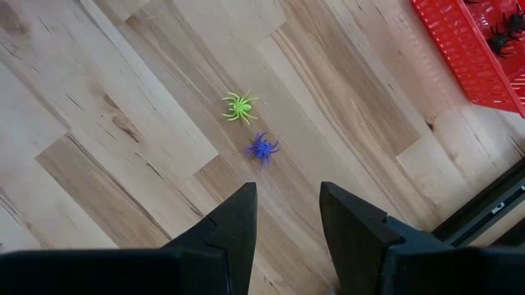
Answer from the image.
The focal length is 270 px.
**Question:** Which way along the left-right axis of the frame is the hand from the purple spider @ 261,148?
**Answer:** Right

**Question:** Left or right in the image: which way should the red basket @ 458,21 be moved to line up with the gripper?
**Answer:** Left

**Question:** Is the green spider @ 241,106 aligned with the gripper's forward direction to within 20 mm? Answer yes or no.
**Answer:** No

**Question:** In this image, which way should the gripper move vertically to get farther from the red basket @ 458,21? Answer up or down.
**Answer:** Down

